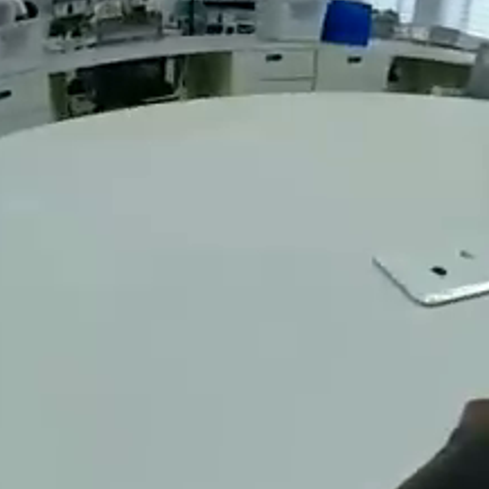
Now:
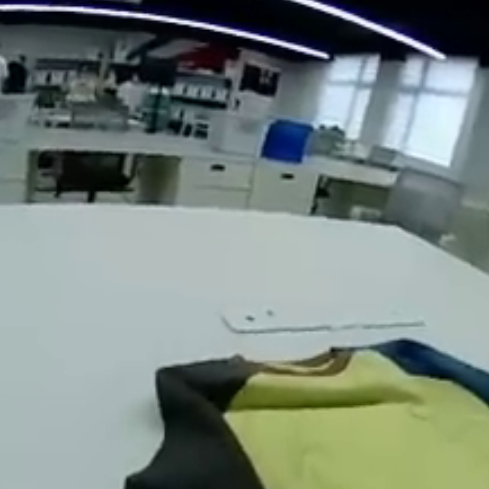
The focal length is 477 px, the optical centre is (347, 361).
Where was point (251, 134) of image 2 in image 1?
[305, 18]
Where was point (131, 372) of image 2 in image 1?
[236, 484]
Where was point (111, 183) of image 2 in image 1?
[155, 94]
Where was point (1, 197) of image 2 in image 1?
[26, 123]
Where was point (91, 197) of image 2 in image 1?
[135, 106]
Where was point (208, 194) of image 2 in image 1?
[268, 87]
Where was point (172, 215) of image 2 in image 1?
[238, 107]
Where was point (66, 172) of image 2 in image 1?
[102, 92]
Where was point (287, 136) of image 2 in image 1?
[348, 16]
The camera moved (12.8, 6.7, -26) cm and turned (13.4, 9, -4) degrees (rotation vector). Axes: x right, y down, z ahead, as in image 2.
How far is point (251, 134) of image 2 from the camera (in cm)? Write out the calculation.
Match in image 1: (305, 18)
Lens distortion: too large to triangulate
Estimated depth ≈ 241.6 cm
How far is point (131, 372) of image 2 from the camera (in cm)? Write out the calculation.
Match in image 1: (236, 484)
Lens distortion: too large to triangulate
Estimated depth ≈ 40.5 cm
